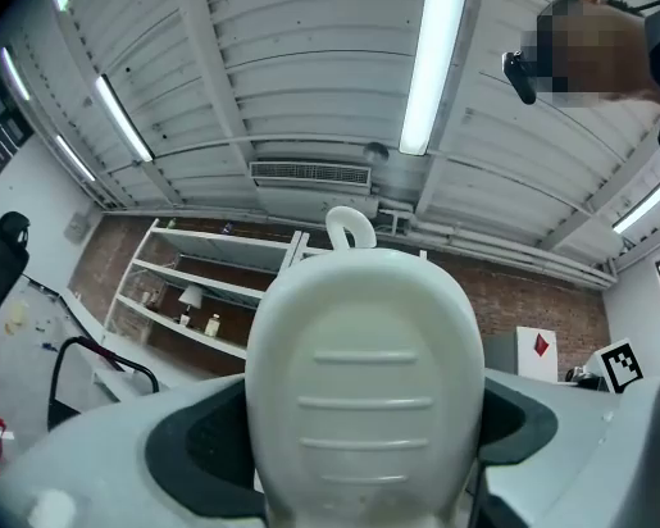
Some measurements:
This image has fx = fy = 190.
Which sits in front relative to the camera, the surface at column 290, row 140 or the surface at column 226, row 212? The surface at column 290, row 140 is closer.
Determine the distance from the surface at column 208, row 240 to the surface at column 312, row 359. Just about 2.01 m.
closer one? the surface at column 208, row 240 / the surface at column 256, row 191 Going with the surface at column 208, row 240.
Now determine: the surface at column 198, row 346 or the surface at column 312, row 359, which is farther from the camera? The surface at column 198, row 346 is the more distant one.
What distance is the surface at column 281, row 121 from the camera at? Approximately 1.58 m.
